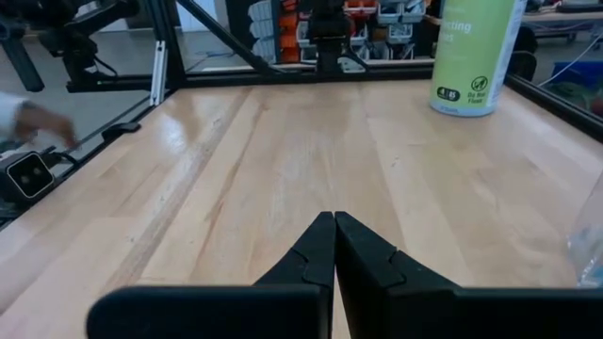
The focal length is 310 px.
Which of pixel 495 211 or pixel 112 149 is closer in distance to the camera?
pixel 495 211

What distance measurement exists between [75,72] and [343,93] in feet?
2.094

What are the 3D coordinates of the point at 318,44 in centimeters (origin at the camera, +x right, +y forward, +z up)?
(3.5, 68.1, 28.2)

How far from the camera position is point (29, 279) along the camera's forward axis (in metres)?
0.268

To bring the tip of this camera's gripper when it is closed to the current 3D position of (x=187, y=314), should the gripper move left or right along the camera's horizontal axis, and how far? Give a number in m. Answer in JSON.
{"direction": "left", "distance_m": 0.024}

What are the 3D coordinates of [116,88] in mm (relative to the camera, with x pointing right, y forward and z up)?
(-462, 746, 204)

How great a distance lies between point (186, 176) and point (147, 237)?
11.0cm

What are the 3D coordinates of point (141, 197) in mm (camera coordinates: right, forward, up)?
(-194, 364, -32)

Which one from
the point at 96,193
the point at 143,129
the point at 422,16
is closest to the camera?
the point at 96,193

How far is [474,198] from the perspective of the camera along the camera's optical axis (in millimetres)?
331

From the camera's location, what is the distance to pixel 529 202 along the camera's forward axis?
1.046 feet

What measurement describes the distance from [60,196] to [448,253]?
445 mm

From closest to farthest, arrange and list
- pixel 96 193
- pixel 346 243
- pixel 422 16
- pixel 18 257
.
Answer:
pixel 346 243 < pixel 18 257 < pixel 96 193 < pixel 422 16

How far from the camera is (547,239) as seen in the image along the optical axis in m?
0.276

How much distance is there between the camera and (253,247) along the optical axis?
0.288 metres

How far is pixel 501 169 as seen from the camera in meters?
0.373

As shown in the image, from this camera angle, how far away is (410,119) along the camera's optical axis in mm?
513

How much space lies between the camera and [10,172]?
0.336 metres

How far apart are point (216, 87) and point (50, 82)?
397 millimetres

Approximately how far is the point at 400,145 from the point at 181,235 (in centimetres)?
31.3

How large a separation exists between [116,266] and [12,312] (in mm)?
74

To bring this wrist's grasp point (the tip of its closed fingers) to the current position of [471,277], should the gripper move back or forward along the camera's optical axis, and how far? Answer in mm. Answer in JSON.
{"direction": "forward", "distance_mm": 138}

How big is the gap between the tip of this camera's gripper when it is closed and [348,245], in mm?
28

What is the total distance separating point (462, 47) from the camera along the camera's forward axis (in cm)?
45.6

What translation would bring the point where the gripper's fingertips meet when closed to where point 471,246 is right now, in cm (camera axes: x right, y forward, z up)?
(14.2, 16.5, -5.0)

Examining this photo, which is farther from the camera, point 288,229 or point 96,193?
point 96,193

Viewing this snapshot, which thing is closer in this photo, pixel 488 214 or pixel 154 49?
pixel 488 214
